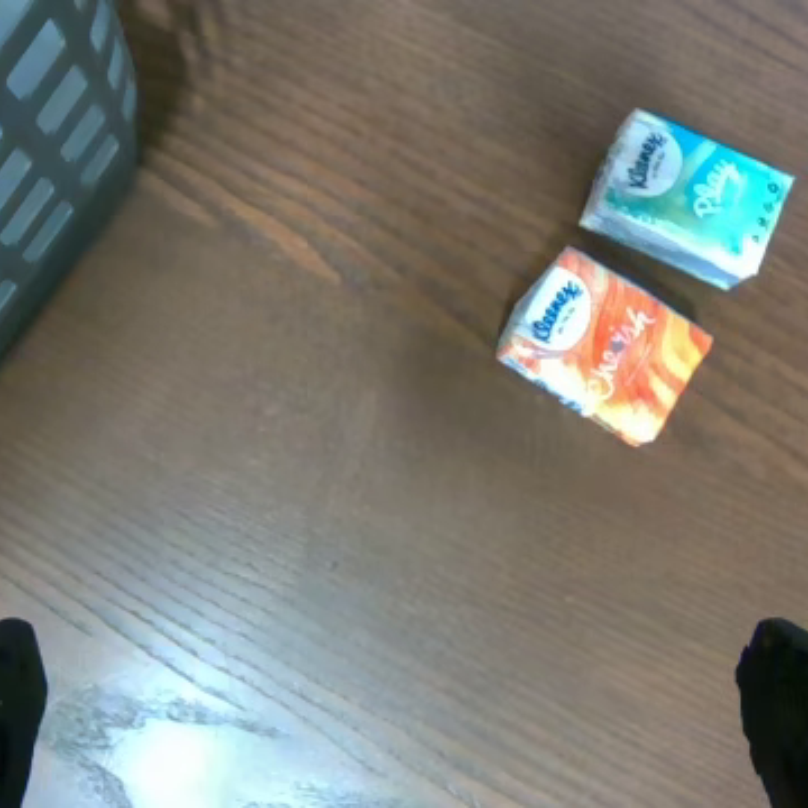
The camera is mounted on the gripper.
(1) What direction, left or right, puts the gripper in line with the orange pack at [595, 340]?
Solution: I'd say right.
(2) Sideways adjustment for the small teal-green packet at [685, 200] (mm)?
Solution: For the small teal-green packet at [685, 200]: 127 mm to the right.
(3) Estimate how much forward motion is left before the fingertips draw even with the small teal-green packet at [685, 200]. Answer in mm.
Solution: 242 mm in the pointing direction.
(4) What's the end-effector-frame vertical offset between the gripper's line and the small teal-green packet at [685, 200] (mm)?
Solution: The small teal-green packet at [685, 200] is 15 mm up.
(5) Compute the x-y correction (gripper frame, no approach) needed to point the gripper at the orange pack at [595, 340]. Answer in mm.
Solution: To line the gripper up with the orange pack at [595, 340] in its own frame, it should move 87 mm to the right and 35 mm down.
